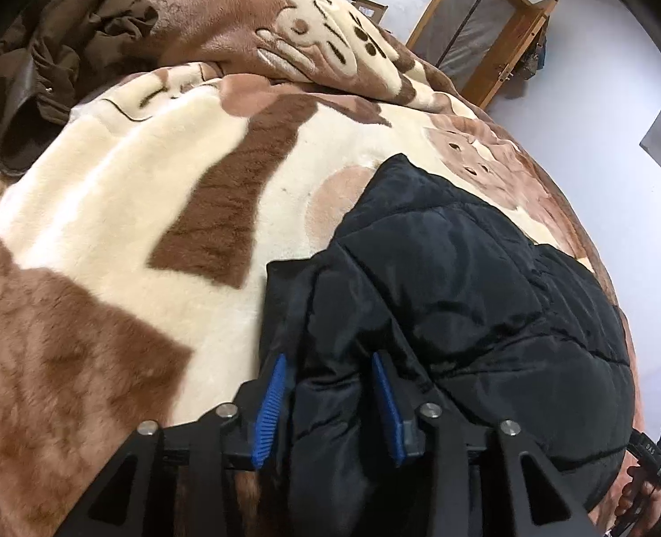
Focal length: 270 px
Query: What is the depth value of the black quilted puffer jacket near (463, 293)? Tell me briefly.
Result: 4.6 inches.
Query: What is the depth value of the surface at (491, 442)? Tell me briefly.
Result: 2.3 inches.
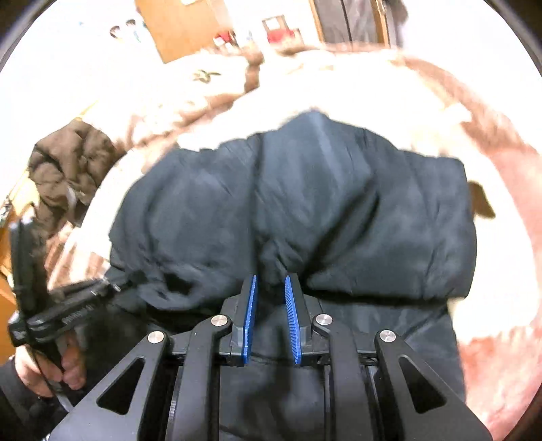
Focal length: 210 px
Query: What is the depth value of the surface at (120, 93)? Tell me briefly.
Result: 19.1 inches.
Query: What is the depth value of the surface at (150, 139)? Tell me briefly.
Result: 21.9 inches.
